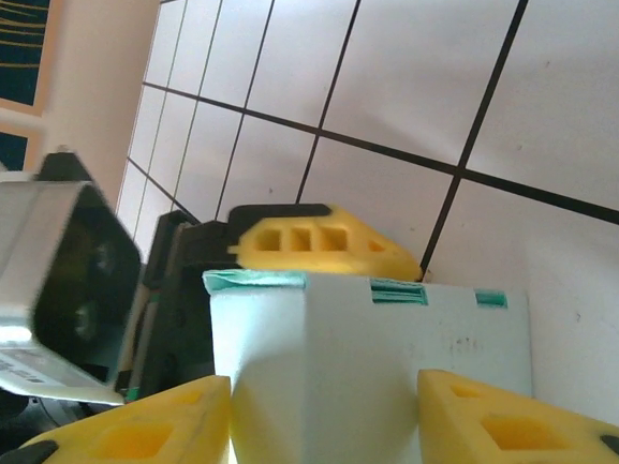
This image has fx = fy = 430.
the point at 516,205 camera depth: 15 cm
range to the point at 367,29: 22 cm
estimated depth of the paper box at pixel 337,374: 8 cm
distance between the point at 589,225 and the paper box at pixel 337,374: 10 cm
distance from camera to the point at 84,338: 12 cm
the point at 148,119/the point at 589,225 farther from lens: the point at 148,119
the point at 91,223 vs the point at 57,16 closest: the point at 91,223
3D distance between the point at 367,29 and the point at 148,119: 37 cm
